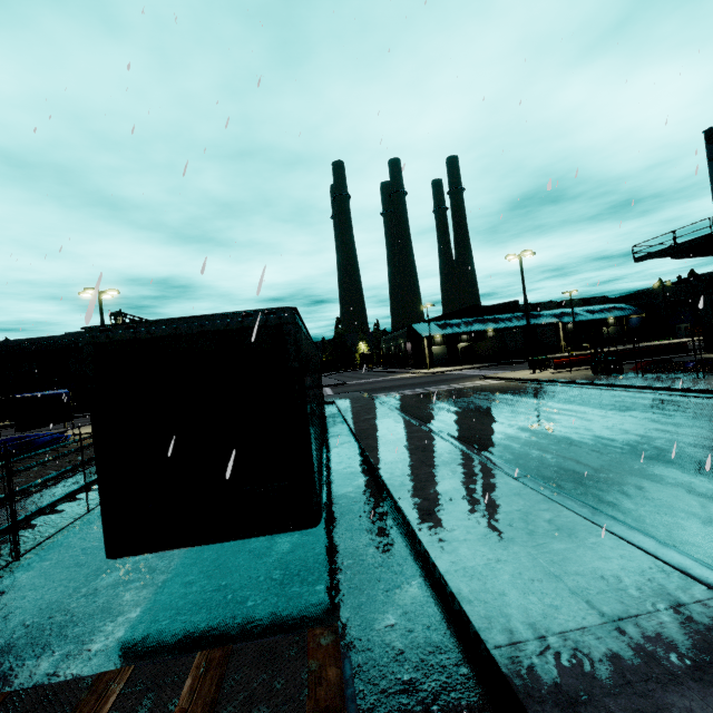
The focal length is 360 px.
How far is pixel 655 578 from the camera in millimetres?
3957

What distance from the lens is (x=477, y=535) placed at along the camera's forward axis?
5.30 m

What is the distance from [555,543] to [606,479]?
3545mm

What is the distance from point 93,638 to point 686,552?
7983mm

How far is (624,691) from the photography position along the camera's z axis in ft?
9.08

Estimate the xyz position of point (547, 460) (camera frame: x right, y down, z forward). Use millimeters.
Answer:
(4803, 2618, 8961)

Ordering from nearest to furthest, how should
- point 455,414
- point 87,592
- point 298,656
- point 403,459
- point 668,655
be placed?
point 298,656
point 668,655
point 87,592
point 403,459
point 455,414

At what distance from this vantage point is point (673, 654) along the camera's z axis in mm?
3027

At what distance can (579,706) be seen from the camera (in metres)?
2.69

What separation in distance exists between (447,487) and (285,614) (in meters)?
3.85

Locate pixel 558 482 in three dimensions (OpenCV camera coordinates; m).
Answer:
(4.26, 2.67, 7.52)

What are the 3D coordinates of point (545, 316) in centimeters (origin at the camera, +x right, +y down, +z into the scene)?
(3322, -696, 6272)

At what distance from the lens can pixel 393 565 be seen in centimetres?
559

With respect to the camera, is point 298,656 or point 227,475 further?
point 227,475

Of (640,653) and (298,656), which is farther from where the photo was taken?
(640,653)

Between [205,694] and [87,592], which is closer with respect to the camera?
[205,694]

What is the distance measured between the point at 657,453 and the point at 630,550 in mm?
5504

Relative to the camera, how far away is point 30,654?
14.9 feet

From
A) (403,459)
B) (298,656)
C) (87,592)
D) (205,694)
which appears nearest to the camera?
(205,694)

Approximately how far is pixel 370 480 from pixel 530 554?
210 inches

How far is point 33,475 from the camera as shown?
13102mm

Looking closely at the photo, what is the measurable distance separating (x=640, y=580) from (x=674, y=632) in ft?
2.46

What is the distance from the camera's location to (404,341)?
227 ft
